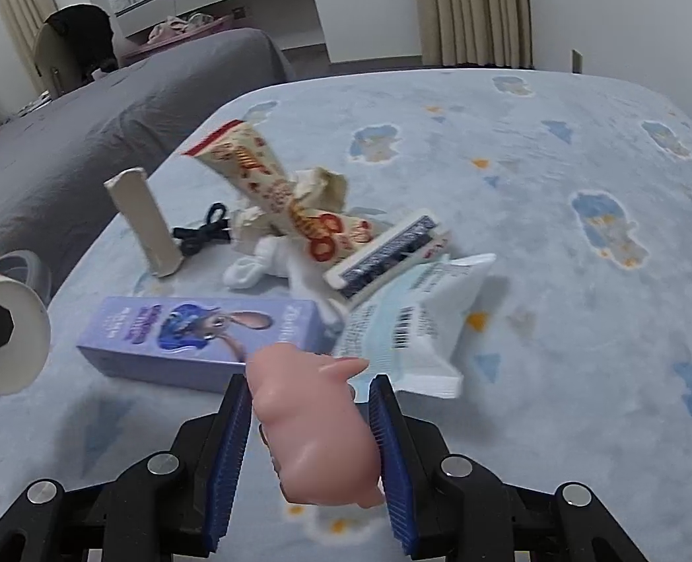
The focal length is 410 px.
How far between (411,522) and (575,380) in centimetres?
16.0

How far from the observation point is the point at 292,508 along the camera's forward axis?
163 millimetres

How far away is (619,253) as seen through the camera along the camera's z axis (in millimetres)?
234

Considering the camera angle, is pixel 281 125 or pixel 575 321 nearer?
pixel 575 321

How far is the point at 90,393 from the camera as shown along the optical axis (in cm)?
22.4

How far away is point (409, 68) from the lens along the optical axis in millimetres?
1870

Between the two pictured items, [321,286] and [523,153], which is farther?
[523,153]

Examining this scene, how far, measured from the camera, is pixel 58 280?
0.554 meters

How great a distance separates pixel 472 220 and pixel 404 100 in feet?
0.835

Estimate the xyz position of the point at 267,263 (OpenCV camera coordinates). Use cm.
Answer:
(-5.0, -1.1, 25.5)

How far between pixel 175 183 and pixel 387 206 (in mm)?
247

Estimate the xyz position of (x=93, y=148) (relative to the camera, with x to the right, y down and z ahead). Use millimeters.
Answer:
(-464, -255, 623)

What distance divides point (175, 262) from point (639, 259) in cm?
34.1

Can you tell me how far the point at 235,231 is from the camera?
26.6 cm

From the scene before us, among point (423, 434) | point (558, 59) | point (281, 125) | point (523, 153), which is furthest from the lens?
point (558, 59)

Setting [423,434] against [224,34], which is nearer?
[423,434]

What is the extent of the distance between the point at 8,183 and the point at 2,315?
0.713 metres

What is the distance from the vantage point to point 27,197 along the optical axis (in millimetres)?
513

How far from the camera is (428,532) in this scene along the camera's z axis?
0.198 ft

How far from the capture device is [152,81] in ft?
2.711

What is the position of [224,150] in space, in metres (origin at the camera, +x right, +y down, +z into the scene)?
(-0.064, -0.071, 0.204)

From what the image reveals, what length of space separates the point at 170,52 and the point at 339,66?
1134 millimetres

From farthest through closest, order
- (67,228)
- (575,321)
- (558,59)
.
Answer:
(558,59) > (67,228) > (575,321)
